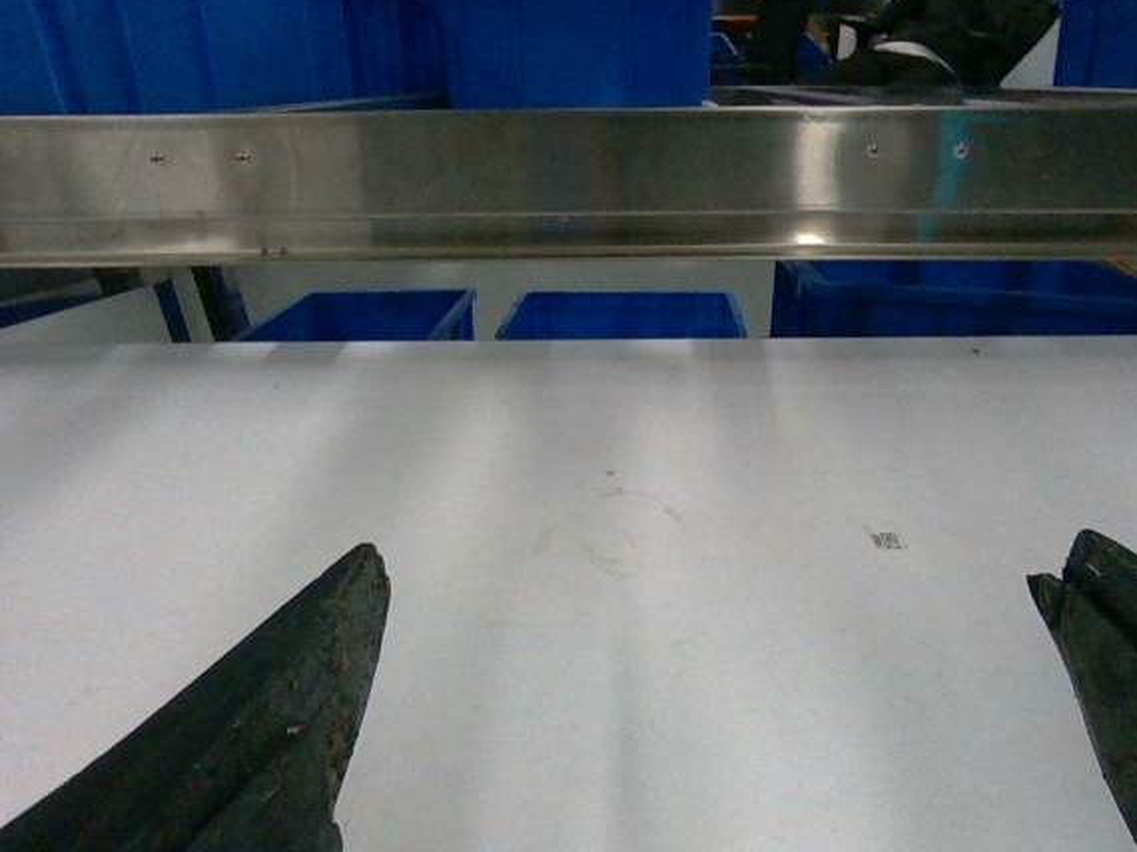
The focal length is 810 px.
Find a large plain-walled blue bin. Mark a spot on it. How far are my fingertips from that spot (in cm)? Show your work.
Where the fingertips would meet: pixel (726, 574), depth ≈ 10.0 cm
Large plain-walled blue bin: pixel (352, 314), depth ≈ 156.4 cm
Forward = object depth - fingertip depth = 156.4 - 10.0 = 146.4 cm
Right of the fingertips ≈ -60.0 cm
Down from the fingertips ≈ -17.4 cm
Distance = √(forward² + right² + down²) = √(146.4² + (-60.0)² + (-17.4)²) = 159.2 cm
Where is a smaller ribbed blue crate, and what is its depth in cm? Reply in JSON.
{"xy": [539, 324], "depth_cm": 155.4}
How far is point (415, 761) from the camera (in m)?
0.309
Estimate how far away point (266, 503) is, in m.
0.451
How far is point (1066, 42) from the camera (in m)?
1.259
